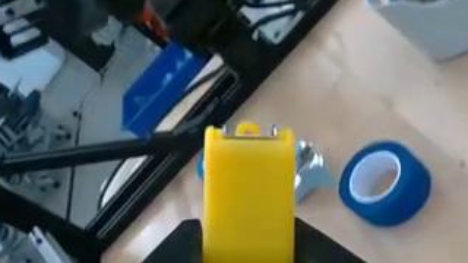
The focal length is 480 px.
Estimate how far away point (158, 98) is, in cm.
234.8
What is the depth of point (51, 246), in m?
0.654
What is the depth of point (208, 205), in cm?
9.0
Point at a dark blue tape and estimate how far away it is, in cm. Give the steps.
Pixel: (386, 212)
Opposite edges: (353, 156), (415, 212)
Apparent span = sqrt((415 - 353)^2 + (212 - 156)^2) = 84 px
Actual span: about 6.2 cm
Depth = focal length * actual span / apparent span = 480 * 6.2 / 84 = 35.4 cm
